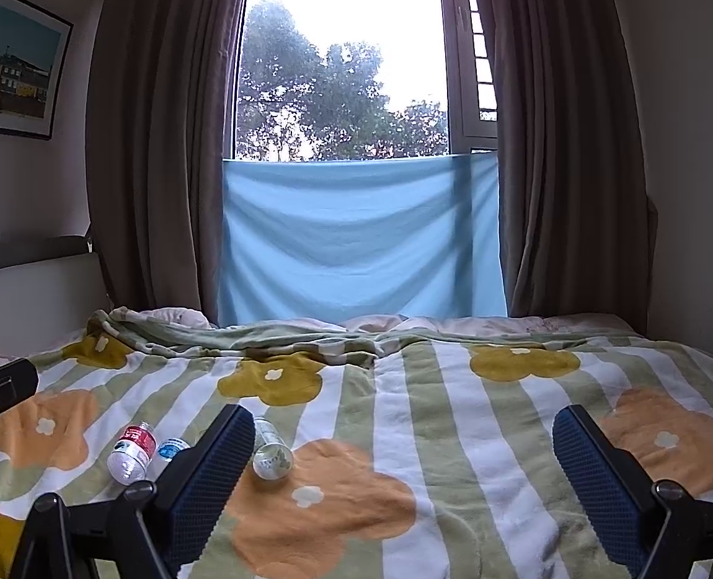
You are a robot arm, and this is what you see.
depth order the green-label bottle @ (x=272, y=449) vs the spot at pixel (x=115, y=328) - farther - The spot at pixel (x=115, y=328).
the spot at pixel (x=129, y=375) distance from viewpoint - 28.5 inches.
the red-label bottle @ (x=131, y=453) camera depth - 16.9 inches.
estimated depth of the spot at pixel (x=344, y=234) - 51.8 inches.
